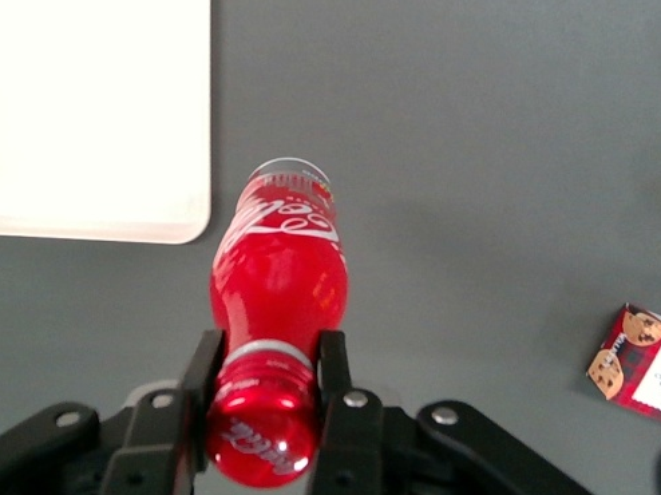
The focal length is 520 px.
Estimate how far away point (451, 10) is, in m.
0.446
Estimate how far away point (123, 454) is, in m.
0.086
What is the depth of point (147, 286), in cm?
50.5
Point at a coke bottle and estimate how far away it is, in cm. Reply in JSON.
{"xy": [278, 285], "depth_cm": 16.6}
